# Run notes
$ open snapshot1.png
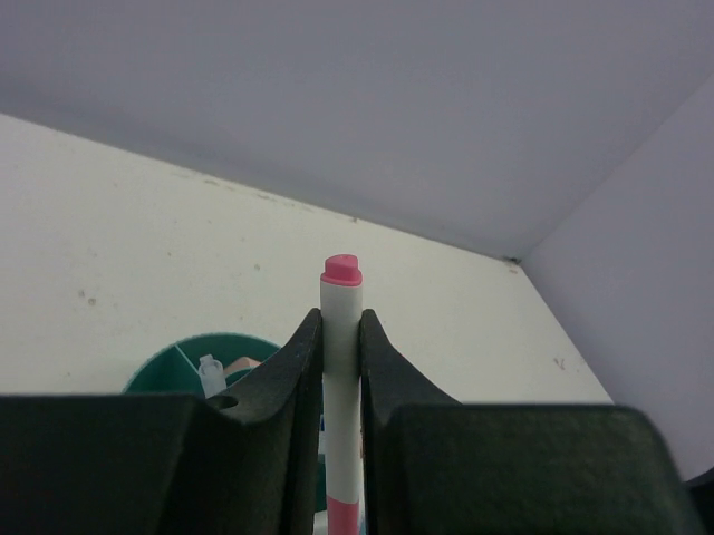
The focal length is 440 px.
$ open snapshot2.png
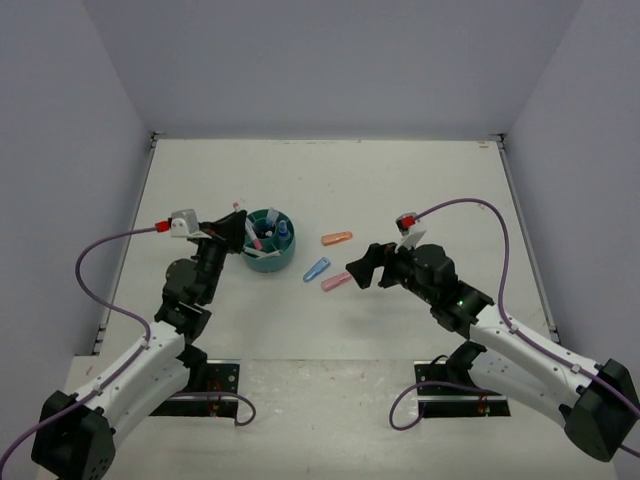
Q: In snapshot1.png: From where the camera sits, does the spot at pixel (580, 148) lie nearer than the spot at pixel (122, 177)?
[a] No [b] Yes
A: [a]
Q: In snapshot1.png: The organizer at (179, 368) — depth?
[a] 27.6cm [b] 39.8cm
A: [a]
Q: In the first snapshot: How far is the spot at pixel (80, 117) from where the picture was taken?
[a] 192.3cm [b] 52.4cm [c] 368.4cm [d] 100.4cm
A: [b]
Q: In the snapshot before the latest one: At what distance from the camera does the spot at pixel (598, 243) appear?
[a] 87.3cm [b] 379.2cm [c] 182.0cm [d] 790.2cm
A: [a]
